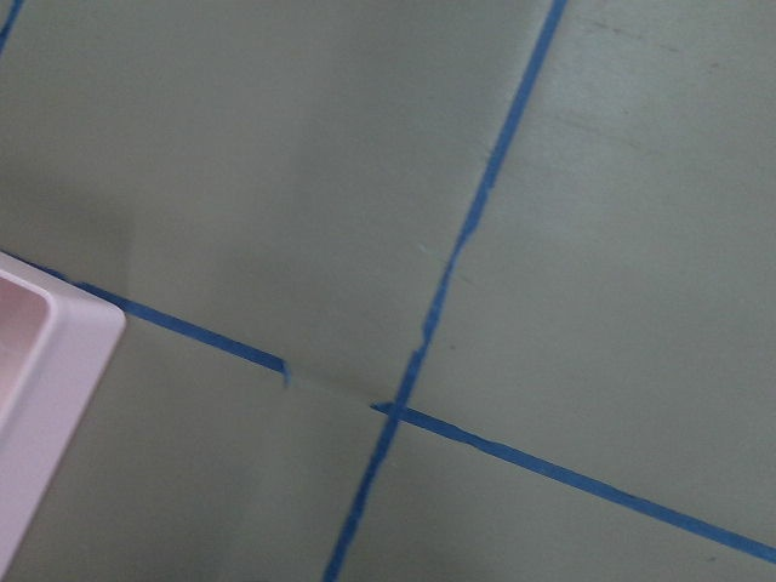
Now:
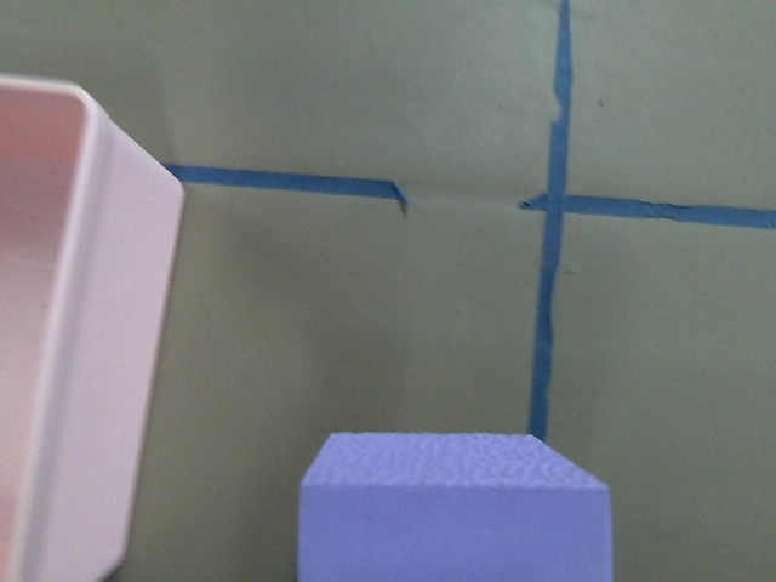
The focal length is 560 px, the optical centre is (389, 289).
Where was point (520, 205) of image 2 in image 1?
[371, 405]
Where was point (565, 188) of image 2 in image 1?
[407, 402]
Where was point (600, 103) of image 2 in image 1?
[450, 346]
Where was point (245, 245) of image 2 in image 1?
[161, 376]
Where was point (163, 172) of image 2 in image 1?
[107, 320]
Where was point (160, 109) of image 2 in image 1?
[125, 252]
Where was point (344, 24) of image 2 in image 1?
[281, 228]
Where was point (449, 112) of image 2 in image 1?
[339, 319]
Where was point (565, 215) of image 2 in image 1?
[401, 422]
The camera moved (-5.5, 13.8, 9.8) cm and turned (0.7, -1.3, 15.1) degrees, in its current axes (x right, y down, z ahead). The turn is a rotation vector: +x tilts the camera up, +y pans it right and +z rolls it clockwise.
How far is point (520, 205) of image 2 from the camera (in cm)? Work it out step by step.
Same point in image 1: (371, 405)
Lens distortion: small
Without the rotation = (371, 405) rotated by (-0.7, 1.3, -15.1) degrees = (415, 411)
Parallax in y = 411 − 205 = 206 px
Pixels from centre = 411 − 289 = 122 px
Depth = (focal length × move down − pixels from centre × move ahead) ÷ parallax = (560 × 13.8 − 122 × 9.8) ÷ 206 = (7728 − 1195.6) ÷ 206 = 6532.4 ÷ 206 = 31.7 cm
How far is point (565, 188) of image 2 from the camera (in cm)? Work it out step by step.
Same point in image 1: (407, 402)
Lens distortion: small
Without the rotation = (407, 402) rotated by (-0.7, 1.3, -15.1) degrees = (449, 399)
Parallax in y = 399 − 188 = 211 px
Pixels from centre = 399 − 289 = 110 px
Depth = (focal length × move down − pixels from centre × move ahead) ÷ parallax = (560 × 13.8 − 110 × 9.8) ÷ 211 = (7728 − 1078) ÷ 211 = 6650 ÷ 211 = 31.5 cm
